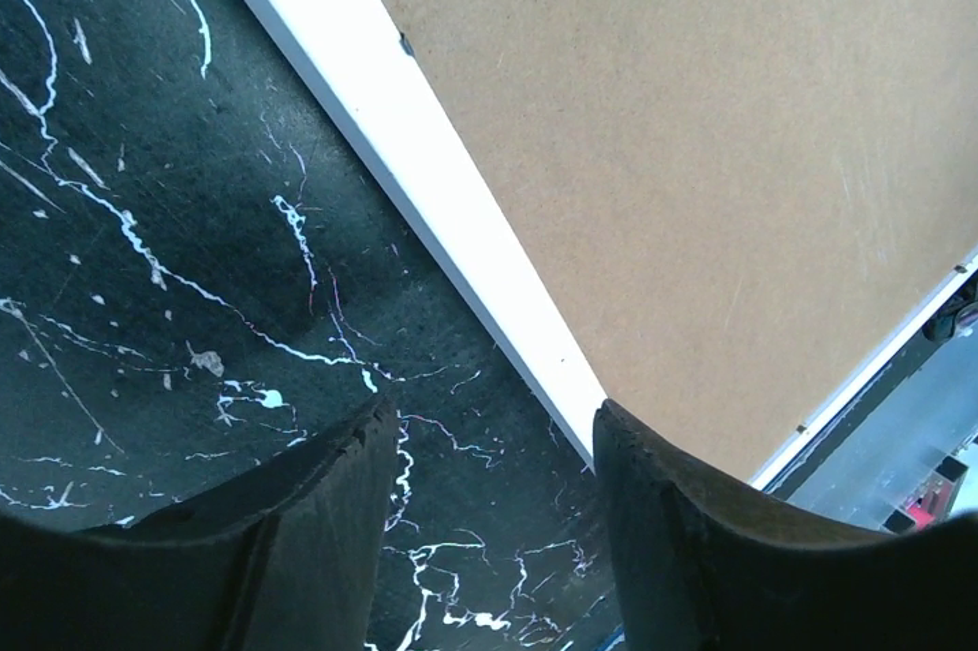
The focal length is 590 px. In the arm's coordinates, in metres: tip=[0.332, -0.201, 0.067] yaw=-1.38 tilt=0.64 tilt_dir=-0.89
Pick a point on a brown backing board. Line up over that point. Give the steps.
Brown backing board: at (751, 157)
Going straight down, the gripper lands at: (407, 317)
Offset right in the image ≈ 0.123 m
Offset up in the image ≈ 0.035 m
Image right, in the arm's axes = (cos(yaw), sin(yaw)) = (cos(-1.38), sin(-1.38)) = (0.190, -0.982)
Image up, in the arm's axes = (-sin(yaw), cos(yaw)) = (0.982, 0.190)
Move = offset right × image right + offset up × image up = 0.123 × (0.190, -0.982) + 0.035 × (0.982, 0.190) = (0.058, -0.114) m
Target = tip + move = (0.332, -0.201) + (0.058, -0.114) = (0.390, -0.315) m
Distance to move = √(0.058² + (-0.114)²) = 0.128 m
Already lined up (within 0.02 m)? 0.128 ≥ 0.02, so no
